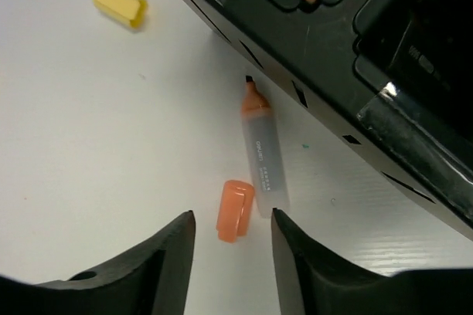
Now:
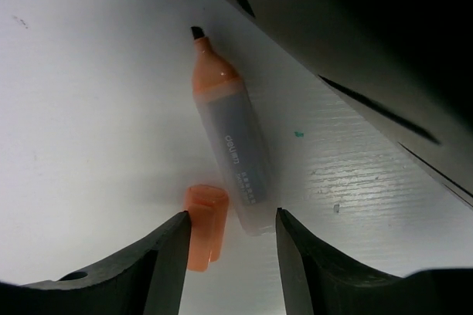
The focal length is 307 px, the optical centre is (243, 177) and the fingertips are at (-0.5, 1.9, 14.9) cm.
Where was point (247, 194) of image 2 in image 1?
[265, 183]
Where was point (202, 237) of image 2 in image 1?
[232, 216]
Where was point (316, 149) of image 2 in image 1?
[316, 157]
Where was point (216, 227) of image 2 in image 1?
[243, 209]
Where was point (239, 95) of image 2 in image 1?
[268, 117]
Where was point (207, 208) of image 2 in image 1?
[237, 191]
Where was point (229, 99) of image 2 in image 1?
[261, 119]
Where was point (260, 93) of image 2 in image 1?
[282, 119]
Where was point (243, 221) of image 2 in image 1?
[260, 204]
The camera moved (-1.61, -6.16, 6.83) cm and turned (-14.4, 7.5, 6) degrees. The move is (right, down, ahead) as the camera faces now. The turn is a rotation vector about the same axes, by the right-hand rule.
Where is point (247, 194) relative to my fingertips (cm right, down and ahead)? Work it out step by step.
In image 1: (265, 183)
Lens distortion: small
Without the rotation = (265, 183) rotated by (14.4, -7.5, -6) degrees = (221, 104)
Shift in y = 104 - 194 = -90 px
Pixels from centre = 104 - 177 = -73 px
Depth = (focal length * move down - pixels from centre * move ahead) / shift = (307 * (-6.16) - (-73) * 6.83) / (-90) = (-1891.12 - (-498.59)) / (-90) = -1392.53 / (-90) = 15.5 cm
Right of the camera = (x - centre x) * depth / focal length = (247 - 243) * 15.5 / 307 = 0.2 cm
Down from the camera = (y - centre y) * depth / focal length = (194 - 177) * 15.5 / 307 = 0.9 cm
Offset = (right, down, depth) - fingertips = (0.2, 0.9, 15.5) - (-0.5, 1.9, 14.9) = (0.7, -1.0, 0.6) cm
Is that point where the fingertips would close? maybe
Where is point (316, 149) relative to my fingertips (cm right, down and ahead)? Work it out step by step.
In image 1: (316, 157)
Lens distortion: small
Without the rotation = (316, 157) rotated by (14.4, -7.5, -6) degrees = (270, 72)
Shift in y = 72 - 149 = -77 px
Pixels from centre = 72 - 177 = -105 px
Depth = (focal length * move down - pixels from centre * move ahead) / shift = (307 * (-6.16) - (-105) * 6.83) / (-77) = (-1891.12 - (-717.15)) / (-77) = -1173.97 / (-77) = 15.2 cm
Right of the camera = (x - centre x) * depth / focal length = (316 - 243) * 15.2 / 307 = 3.6 cm
Down from the camera = (y - centre y) * depth / focal length = (149 - 177) * 15.2 / 307 = -1.4 cm
Offset = (right, down, depth) - fingertips = (3.6, -1.4, 15.2) - (-0.5, 1.9, 14.9) = (4.1, -3.3, 0.3) cm
Is that point where the fingertips would close? no
